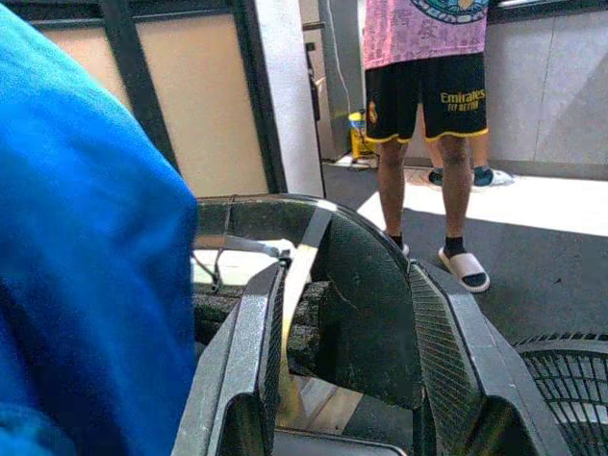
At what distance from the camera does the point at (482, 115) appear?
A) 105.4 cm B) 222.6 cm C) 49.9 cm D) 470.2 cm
A) 105.4 cm
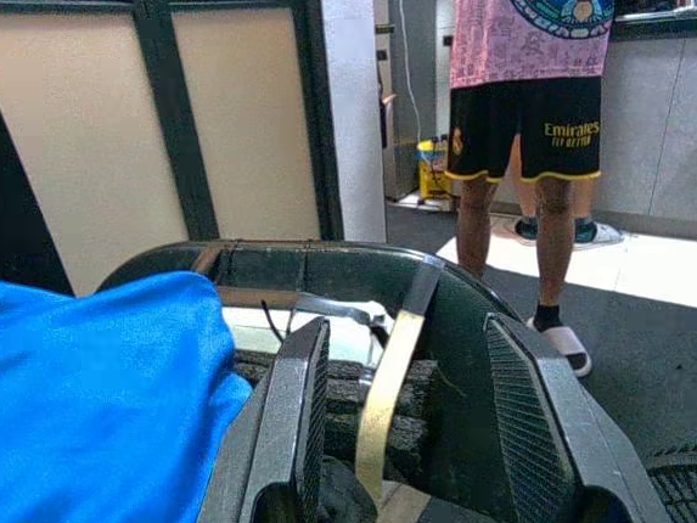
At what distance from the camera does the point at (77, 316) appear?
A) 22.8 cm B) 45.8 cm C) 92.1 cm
A) 22.8 cm
